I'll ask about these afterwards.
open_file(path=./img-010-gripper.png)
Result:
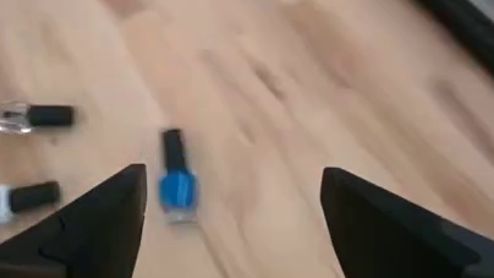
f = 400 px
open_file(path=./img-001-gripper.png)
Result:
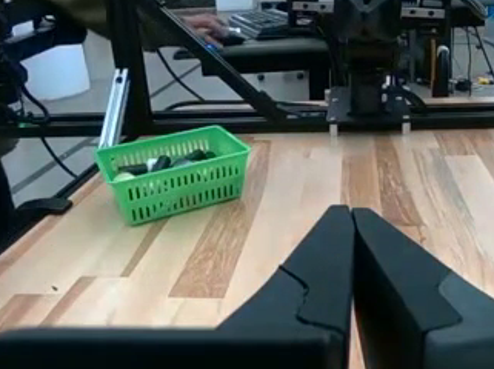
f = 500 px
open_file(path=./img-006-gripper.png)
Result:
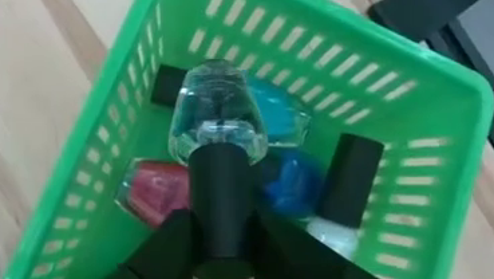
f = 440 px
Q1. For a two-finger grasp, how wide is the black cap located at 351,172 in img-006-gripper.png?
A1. About 1.6 centimeters.

